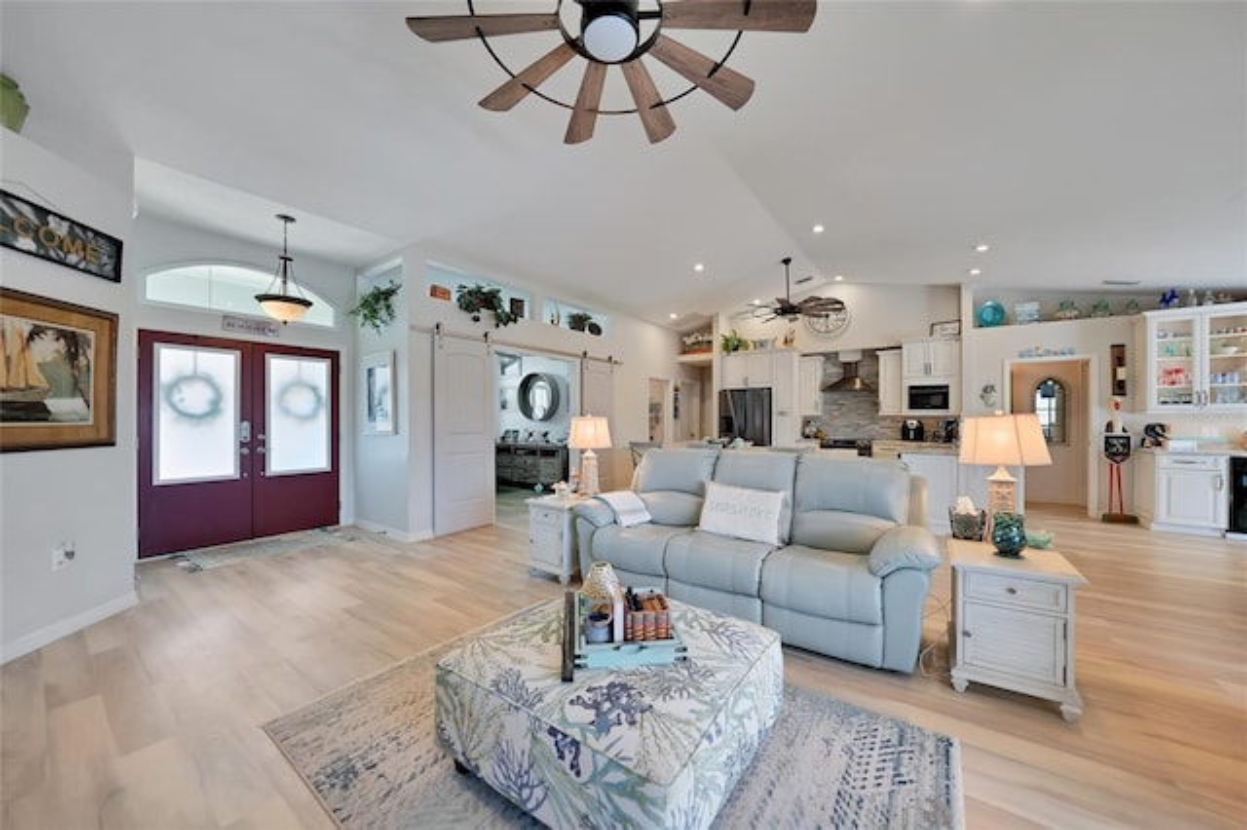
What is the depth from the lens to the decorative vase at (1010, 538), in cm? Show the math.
Opposite edges: (1007, 511), (1007, 558)
Real size across the line of sight ~ 21.6 cm
Apparent size = 558 - 511 = 47 px
Focal length ~ 470 px
Depth = focal length * real size / apparent size = 470 * 21.6 / 47 = 216.0 cm
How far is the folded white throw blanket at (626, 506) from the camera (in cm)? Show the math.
Opposite edges: (595, 497), (650, 520)
Real size across the line of sight ~ 43.0 cm
Apparent size = sqrt((650 - 595)**2 + (520 - 497)**2) = 60 px
Depth = focal length * real size / apparent size = 470 * 43.0 / 60 = 336.8 cm
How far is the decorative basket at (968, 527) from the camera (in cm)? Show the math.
Opposite edges: (949, 523), (987, 523)
Real size across the line of sight ~ 19.5 cm
Apparent size = 987 - 949 = 38 px
Depth = focal length * real size / apparent size = 470 * 19.5 / 38 = 241.2 cm
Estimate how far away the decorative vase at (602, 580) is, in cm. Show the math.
Opposite edges: (580, 588), (622, 588)
Real size across the line of sight ~ 15.9 cm
Apparent size = 622 - 580 = 42 px
Depth = focal length * real size / apparent size = 470 * 15.9 / 42 = 177.9 cm
